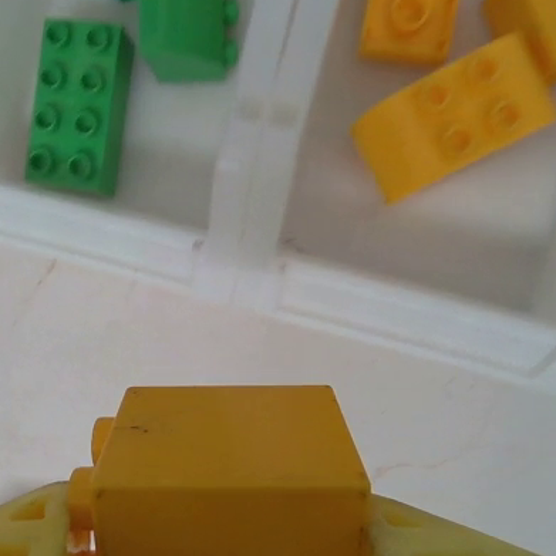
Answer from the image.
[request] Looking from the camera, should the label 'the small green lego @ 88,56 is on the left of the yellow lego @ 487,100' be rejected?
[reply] no
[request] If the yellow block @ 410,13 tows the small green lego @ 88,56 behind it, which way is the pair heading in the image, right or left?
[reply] right
